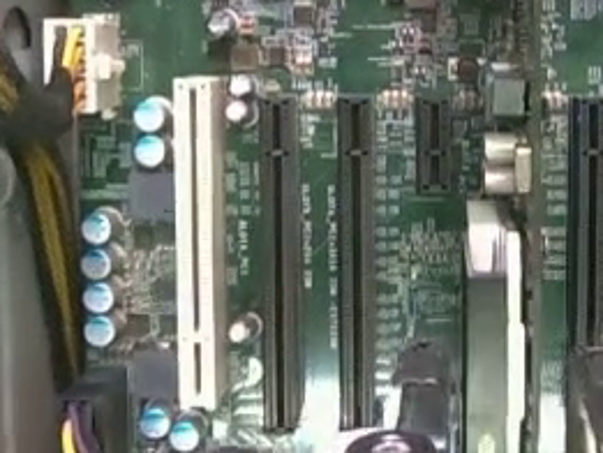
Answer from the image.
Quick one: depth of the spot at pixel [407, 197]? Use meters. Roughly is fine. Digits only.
0.24
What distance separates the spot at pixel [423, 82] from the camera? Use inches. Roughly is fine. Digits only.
9
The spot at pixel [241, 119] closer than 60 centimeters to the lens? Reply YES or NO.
YES
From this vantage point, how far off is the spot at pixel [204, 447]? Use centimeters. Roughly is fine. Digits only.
26
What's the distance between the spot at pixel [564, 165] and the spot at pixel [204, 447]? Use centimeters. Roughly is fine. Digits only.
12
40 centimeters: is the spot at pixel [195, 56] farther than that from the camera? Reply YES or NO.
NO
